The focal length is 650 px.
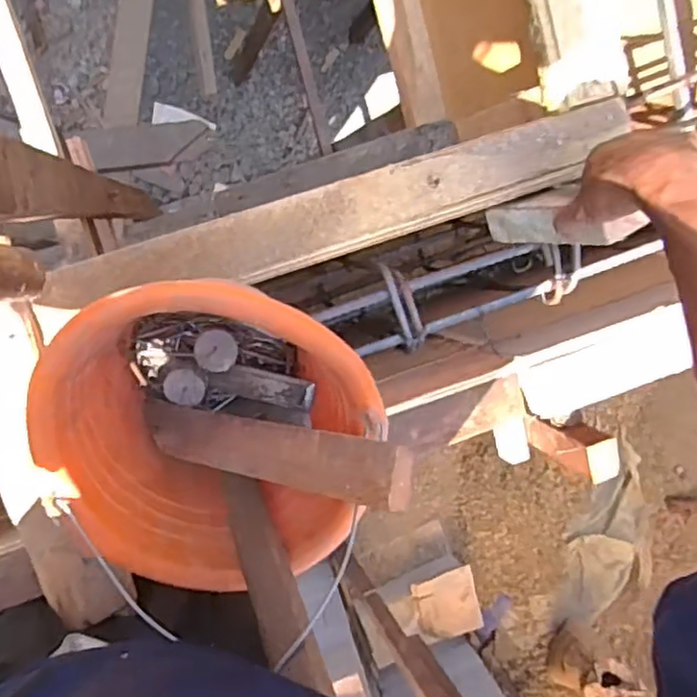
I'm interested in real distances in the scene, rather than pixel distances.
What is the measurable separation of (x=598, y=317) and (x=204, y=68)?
1767 mm

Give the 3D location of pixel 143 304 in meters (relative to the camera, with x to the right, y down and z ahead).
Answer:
(-0.130, -0.028, 0.398)

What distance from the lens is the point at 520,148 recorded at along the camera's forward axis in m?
0.630

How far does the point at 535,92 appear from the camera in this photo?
68.7 cm

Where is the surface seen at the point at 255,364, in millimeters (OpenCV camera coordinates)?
(-85, 14, 580)

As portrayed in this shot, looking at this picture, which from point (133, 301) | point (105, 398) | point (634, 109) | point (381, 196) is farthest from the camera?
point (634, 109)

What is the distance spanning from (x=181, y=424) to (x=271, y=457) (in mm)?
118

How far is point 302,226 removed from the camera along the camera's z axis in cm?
59.7

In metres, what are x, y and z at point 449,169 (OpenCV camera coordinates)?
(0.096, -0.172, 0.623)

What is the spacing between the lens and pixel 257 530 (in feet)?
1.712

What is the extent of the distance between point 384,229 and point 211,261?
0.165 metres

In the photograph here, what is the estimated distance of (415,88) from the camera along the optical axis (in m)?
0.975

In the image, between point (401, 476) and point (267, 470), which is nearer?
point (401, 476)

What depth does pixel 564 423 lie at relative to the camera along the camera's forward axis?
1.258m

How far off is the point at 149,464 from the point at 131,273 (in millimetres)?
172

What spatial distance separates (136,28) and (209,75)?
37.8 cm

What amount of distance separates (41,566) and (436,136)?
0.696 m

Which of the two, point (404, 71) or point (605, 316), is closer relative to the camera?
point (605, 316)

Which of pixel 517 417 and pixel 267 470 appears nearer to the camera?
pixel 267 470

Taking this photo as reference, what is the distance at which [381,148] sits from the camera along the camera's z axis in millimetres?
914

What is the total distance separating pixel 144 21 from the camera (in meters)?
1.684

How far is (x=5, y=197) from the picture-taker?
15.81 inches

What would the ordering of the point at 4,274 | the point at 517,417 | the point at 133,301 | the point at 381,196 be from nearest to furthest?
the point at 4,274 < the point at 133,301 < the point at 381,196 < the point at 517,417
